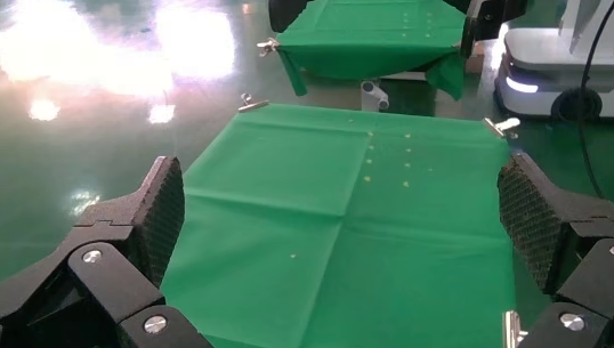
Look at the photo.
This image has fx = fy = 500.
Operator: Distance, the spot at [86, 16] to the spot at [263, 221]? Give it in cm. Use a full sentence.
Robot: As the crow flies, the spot at [86, 16] to the spot at [263, 221] is 354.5 cm.
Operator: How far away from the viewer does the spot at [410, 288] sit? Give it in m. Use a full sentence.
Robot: The distance from the camera to the spot at [410, 288] is 0.716 m.
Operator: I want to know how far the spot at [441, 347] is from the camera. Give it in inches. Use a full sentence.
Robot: The range from the camera to the spot at [441, 347] is 25.2 in.
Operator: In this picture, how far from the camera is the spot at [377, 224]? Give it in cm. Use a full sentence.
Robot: The spot at [377, 224] lies at roughly 82.3 cm from the camera.
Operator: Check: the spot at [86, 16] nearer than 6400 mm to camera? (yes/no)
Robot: Yes
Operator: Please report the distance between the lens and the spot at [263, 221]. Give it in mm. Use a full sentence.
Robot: In camera coordinates, the spot at [263, 221] has a depth of 834 mm.
